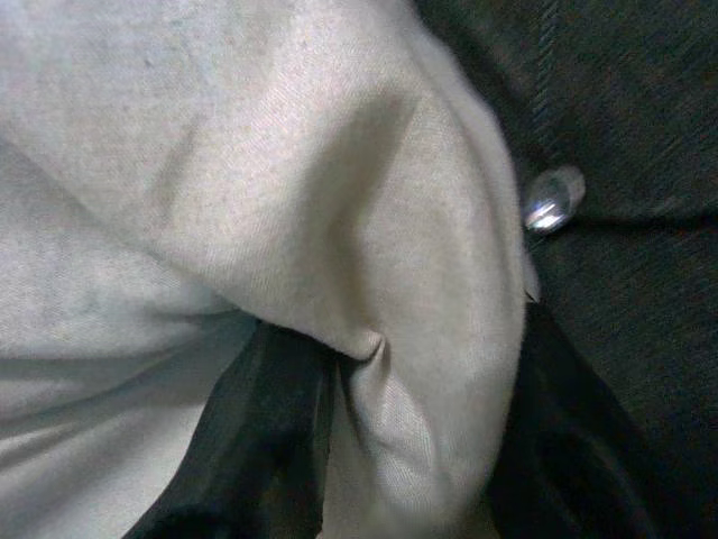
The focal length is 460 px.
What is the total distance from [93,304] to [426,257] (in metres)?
0.06

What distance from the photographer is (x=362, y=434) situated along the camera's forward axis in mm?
73

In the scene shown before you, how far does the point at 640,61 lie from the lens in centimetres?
7.8

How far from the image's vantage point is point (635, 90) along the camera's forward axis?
0.08 m

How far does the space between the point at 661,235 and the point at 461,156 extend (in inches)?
1.74

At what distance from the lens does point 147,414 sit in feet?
0.31

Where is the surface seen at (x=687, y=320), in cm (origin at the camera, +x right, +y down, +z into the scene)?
(5.5, 1.0, 7.7)

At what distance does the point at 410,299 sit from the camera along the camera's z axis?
6.3 centimetres

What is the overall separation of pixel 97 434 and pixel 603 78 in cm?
12.0

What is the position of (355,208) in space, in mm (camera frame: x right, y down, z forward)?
(-1, -7, 61)

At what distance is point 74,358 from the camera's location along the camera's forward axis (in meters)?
0.08

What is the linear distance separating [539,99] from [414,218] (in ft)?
0.16

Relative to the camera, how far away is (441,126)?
6.0cm

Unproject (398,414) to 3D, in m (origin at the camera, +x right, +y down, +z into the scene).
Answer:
(0.006, 0.022, 0.067)

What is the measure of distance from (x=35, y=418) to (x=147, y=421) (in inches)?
0.86

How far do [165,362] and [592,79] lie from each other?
97 millimetres

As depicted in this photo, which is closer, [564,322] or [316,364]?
[316,364]

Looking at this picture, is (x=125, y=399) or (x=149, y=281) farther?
(x=125, y=399)

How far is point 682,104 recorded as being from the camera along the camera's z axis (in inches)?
2.91

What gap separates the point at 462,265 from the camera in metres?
0.06
